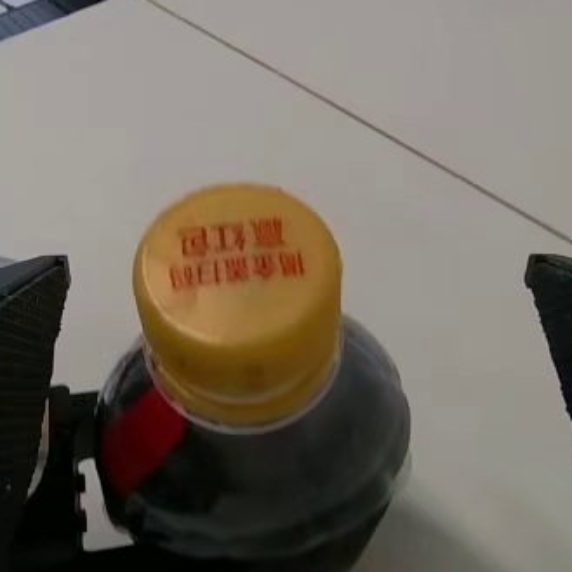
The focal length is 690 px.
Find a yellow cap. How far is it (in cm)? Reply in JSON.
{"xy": [239, 265], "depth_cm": 9.8}
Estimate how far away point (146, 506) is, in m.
0.130
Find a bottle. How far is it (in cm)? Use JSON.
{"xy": [254, 412], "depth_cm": 10.4}
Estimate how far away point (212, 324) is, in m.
0.092
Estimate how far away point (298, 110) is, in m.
0.410
